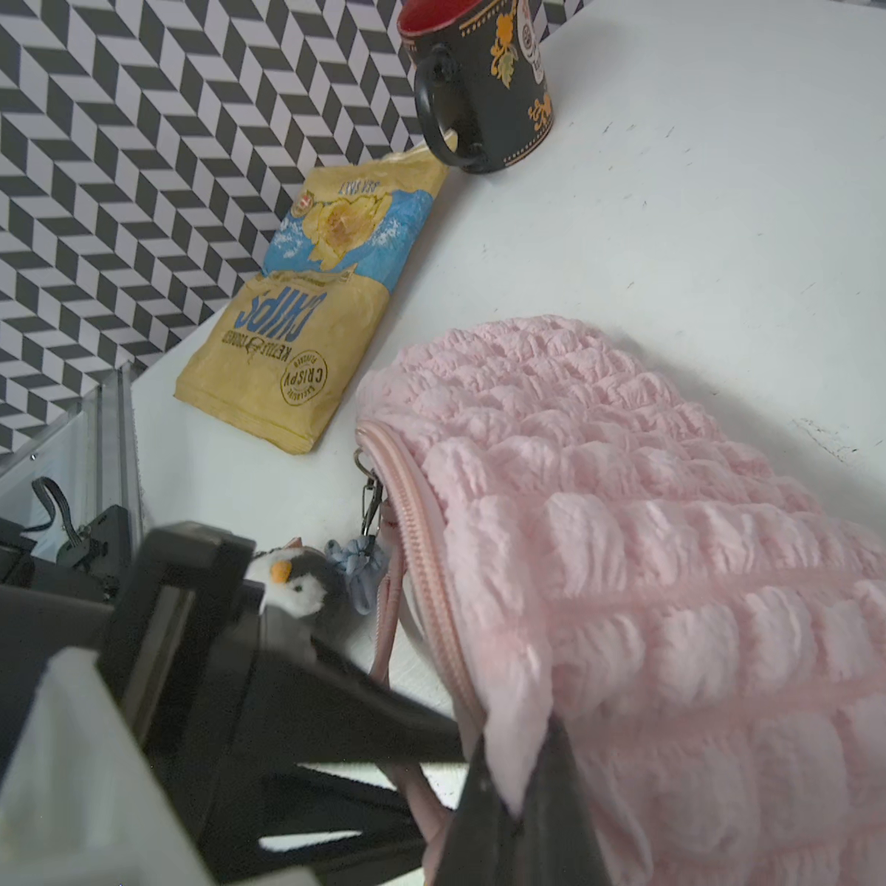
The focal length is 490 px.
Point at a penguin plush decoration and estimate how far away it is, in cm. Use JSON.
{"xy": [294, 570], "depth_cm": 27.4}
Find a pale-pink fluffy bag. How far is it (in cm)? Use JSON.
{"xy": [807, 727], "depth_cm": 10.6}
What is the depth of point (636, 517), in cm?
11.6
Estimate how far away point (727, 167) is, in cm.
33.9
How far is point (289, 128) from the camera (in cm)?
48.4
